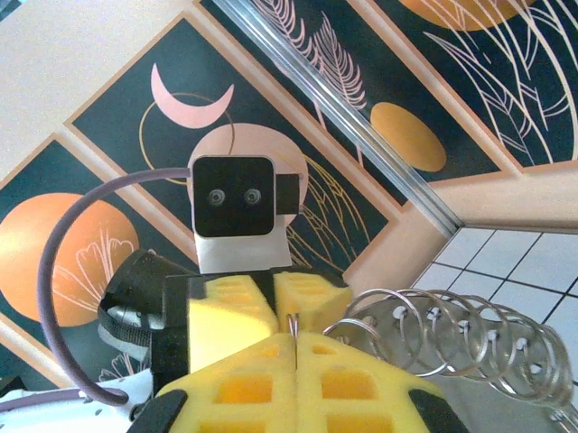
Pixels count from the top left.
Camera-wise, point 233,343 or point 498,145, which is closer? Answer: Point 233,343.
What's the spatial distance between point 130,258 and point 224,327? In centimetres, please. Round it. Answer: 17 cm.
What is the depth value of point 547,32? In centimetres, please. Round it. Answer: 35 cm.
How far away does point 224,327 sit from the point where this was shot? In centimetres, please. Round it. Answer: 11 cm.
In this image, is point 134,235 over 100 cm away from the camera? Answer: No.
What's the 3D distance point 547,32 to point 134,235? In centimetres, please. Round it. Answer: 70 cm.
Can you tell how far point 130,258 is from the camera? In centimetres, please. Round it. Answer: 25 cm.
